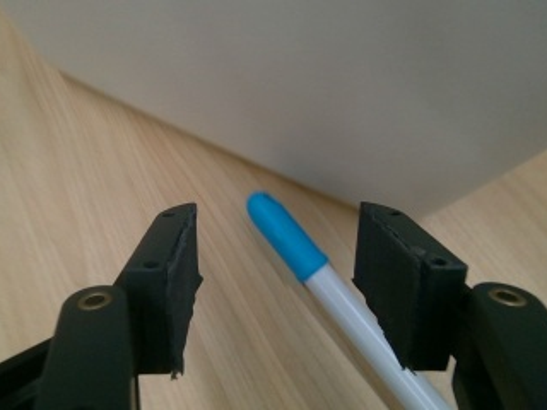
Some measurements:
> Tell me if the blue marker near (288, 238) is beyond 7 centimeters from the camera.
Yes.
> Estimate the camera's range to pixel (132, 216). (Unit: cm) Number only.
18.3
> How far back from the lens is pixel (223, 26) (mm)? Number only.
108
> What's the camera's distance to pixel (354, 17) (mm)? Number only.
87
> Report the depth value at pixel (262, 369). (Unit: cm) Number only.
16.6
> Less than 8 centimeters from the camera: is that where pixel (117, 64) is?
No.
